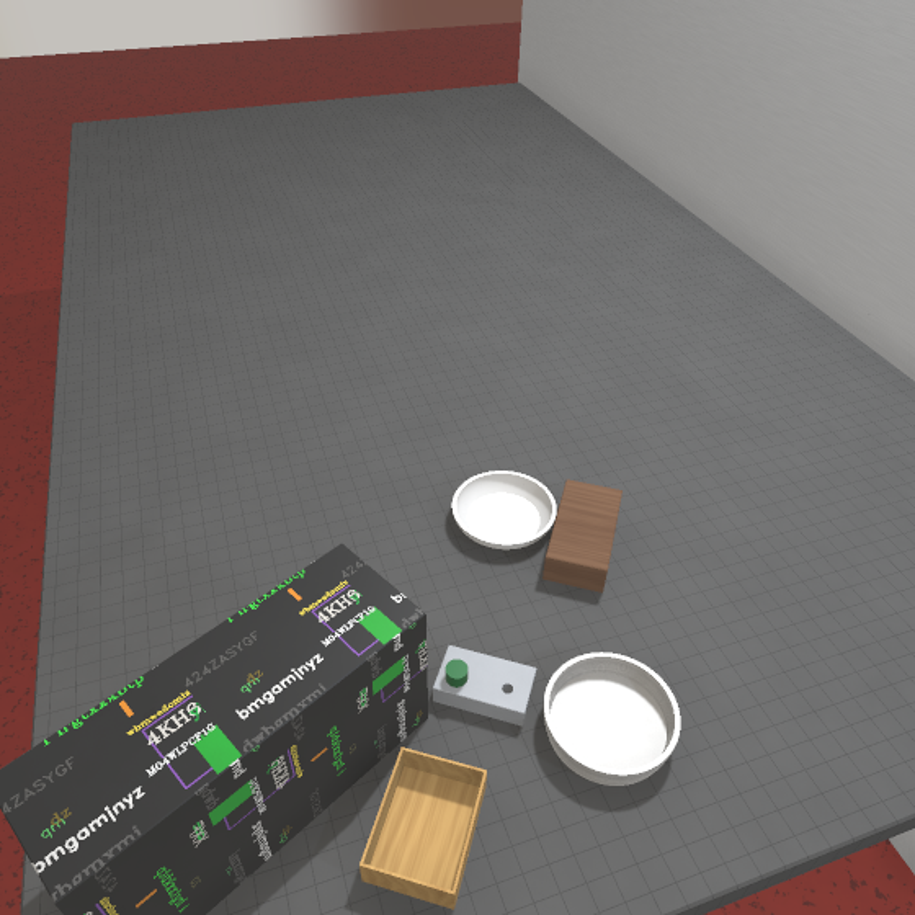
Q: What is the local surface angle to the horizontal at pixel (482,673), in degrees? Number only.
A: 0
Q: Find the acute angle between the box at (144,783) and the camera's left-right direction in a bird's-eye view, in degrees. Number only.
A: 45
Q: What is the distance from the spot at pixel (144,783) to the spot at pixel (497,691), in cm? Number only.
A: 25.3
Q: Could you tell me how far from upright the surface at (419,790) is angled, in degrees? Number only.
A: 90
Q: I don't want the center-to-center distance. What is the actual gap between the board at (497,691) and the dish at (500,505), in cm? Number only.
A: 11.1
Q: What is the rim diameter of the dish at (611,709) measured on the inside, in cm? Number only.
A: 8.9
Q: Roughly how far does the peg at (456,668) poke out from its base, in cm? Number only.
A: 1.1
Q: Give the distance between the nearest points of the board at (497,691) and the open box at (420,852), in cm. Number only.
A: 5.2
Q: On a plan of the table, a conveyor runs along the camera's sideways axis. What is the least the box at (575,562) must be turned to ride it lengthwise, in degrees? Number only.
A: 74
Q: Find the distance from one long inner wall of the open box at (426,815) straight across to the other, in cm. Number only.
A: 5.7
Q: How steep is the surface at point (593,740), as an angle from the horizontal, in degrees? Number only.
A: 0
